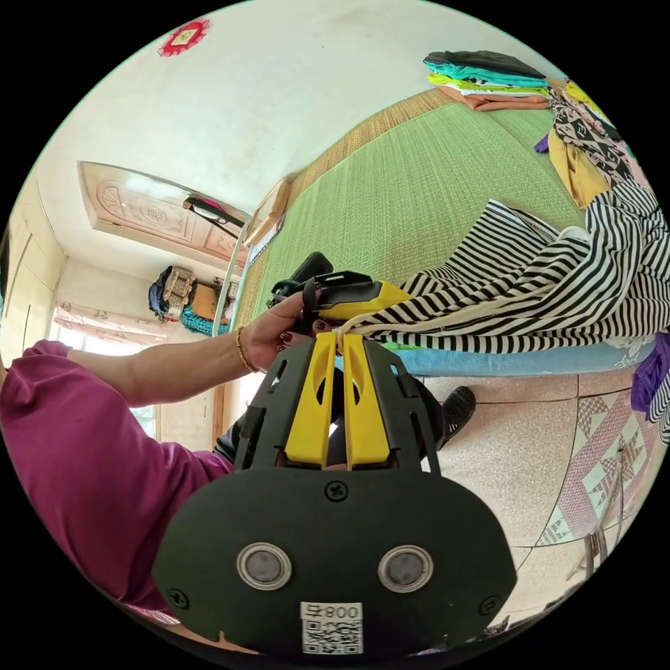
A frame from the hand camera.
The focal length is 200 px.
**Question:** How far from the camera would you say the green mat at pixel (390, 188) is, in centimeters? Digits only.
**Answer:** 35.6

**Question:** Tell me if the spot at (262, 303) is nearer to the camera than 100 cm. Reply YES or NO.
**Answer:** YES.

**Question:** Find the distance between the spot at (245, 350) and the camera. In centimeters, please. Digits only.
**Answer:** 22.6

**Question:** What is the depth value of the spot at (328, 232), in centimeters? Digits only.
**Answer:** 49.2

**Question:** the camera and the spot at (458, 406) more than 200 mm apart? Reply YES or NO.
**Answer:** YES.

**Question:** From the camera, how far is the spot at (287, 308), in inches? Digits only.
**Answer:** 7.8

